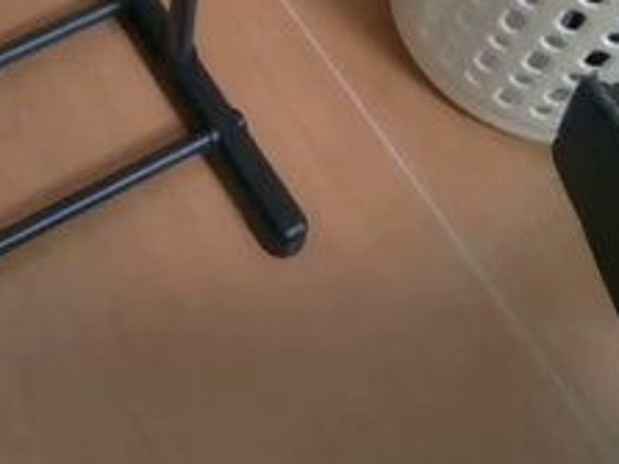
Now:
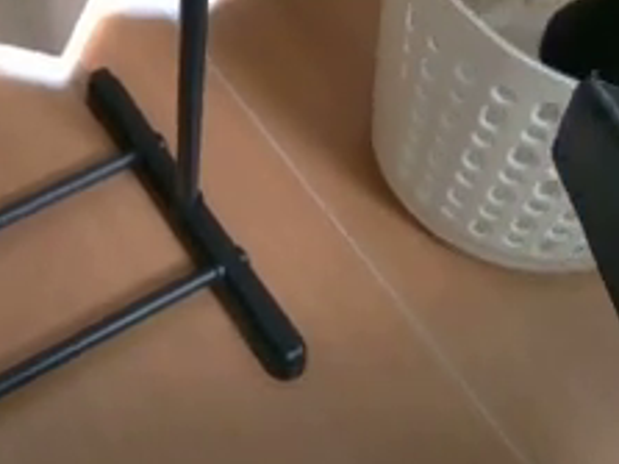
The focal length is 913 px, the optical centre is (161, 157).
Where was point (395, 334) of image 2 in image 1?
[405, 213]
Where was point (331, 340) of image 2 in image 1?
[334, 215]
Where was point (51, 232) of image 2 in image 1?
[26, 89]
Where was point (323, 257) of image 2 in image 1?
[329, 124]
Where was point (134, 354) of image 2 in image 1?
[118, 228]
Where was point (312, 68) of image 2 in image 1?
out of view
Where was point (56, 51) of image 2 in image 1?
out of view
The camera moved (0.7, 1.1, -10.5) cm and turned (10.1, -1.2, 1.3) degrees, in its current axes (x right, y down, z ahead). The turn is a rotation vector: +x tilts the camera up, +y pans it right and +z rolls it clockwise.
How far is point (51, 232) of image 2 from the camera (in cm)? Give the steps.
Match in image 1: (26, 89)
Lens distortion: small
Corrected for the turn = (26, 89) rotated by (-10.1, 1.2, -1.3) degrees = (46, 253)
Disparity in y = 253 - 232 = 21 px
Pixels from centre = 253 - 157 = 96 px
Depth = (focal length * move down - pixels from centre * move ahead) / disparity = (913 * 1.1 - 96 * (-10.5)) / 21 = (1004.3 - (-1008)) / 21 = 2012.3 / 21 = 95.8 cm
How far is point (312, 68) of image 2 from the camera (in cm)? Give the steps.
Match in image 1: out of view, so can't triangulate
Depth: about 109.4 cm
